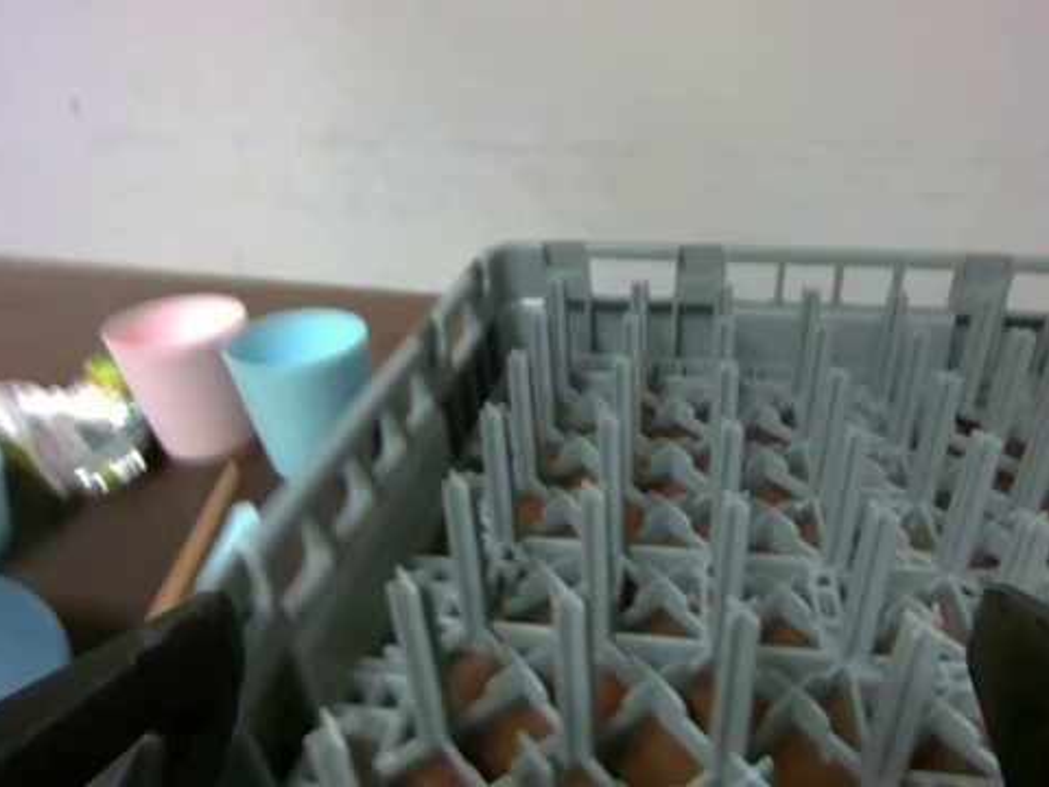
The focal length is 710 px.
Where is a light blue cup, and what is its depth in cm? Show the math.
Location: (293, 403)
Edges: (247, 410), (371, 355)
Span in pixels = √((371 - 247)² + (410 - 355)²) = 136 px
Actual span ≈ 7.1 cm
Depth = focal length × actual span / span in pixels = 710 × 7.1 / 136 = 37.1 cm
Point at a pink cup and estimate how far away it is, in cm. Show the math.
Location: (195, 427)
Edges: (172, 297), (181, 456)
Span in pixels = √((181 - 172)² + (456 - 297)²) = 159 px
Actual span ≈ 9.9 cm
Depth = focal length × actual span / span in pixels = 710 × 9.9 / 159 = 44.2 cm
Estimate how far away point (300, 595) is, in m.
0.255
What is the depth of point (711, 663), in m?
0.294
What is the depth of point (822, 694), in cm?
28.1
